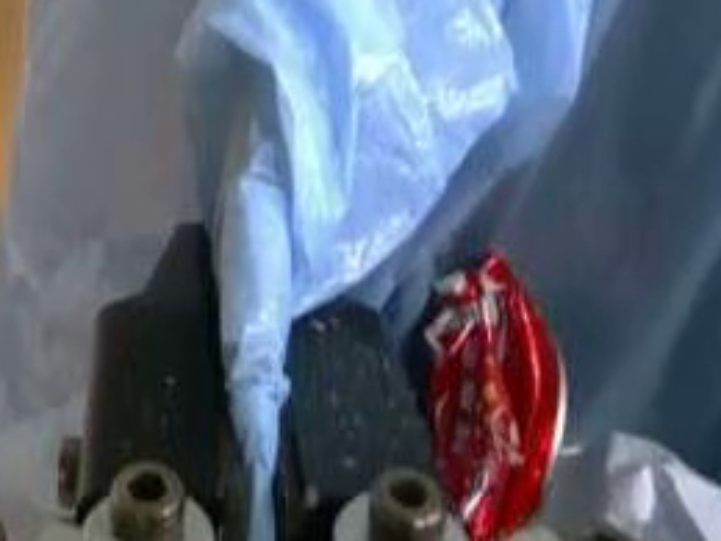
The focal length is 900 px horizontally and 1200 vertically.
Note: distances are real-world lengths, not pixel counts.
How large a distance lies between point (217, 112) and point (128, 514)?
1.74 inches

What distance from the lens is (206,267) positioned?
11.7 cm

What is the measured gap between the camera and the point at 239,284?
0.347 feet

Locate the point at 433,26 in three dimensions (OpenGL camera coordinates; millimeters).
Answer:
(10, 26, -132)

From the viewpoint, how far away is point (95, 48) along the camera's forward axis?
135mm

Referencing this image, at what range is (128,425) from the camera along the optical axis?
97 mm

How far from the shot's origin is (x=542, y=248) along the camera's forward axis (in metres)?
0.263

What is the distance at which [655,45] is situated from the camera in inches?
9.29

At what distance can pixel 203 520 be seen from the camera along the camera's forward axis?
3.58 inches

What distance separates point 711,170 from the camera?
0.251m

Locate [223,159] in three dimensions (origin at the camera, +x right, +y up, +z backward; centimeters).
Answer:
(-1.8, 1.1, -11.6)

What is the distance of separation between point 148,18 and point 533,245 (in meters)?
0.154

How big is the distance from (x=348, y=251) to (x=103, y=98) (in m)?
0.043

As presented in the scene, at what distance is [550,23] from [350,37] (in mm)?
52

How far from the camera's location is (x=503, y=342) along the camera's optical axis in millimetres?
246

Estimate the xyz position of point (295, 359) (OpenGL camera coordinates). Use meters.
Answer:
(-0.008, -0.008, -0.110)
